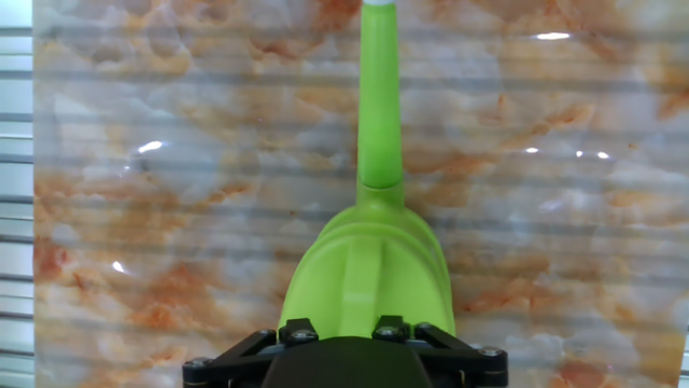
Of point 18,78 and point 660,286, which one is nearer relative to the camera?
point 660,286

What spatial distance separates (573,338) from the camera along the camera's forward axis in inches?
16.76

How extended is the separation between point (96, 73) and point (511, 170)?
1.270ft

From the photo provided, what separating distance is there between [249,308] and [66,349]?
19.9cm

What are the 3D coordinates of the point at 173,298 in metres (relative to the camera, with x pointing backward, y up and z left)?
(-0.470, -0.093, 0.168)

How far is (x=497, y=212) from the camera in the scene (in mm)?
422

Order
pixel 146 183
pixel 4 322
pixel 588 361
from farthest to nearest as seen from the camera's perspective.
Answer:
pixel 4 322, pixel 146 183, pixel 588 361

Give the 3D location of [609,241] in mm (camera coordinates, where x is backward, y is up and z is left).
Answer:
(-413, -35, -221)

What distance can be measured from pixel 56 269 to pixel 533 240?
0.454 metres

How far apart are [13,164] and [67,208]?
7.0 centimetres

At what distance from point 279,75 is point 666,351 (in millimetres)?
412

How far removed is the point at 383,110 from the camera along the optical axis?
0.325 metres

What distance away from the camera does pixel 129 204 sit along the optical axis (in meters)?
0.465

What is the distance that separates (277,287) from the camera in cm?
45.5

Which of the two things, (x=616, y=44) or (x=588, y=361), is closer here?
(x=616, y=44)

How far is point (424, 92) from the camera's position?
418mm

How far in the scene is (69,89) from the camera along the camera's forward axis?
459 mm

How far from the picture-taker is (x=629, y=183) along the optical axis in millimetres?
405

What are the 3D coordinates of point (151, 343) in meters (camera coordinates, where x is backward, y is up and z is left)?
(-0.478, -0.139, 0.193)

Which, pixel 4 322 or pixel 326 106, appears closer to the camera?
pixel 326 106

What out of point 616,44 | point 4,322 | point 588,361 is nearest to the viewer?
point 616,44

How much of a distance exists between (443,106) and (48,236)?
1.305 ft

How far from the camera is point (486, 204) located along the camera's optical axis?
422 mm
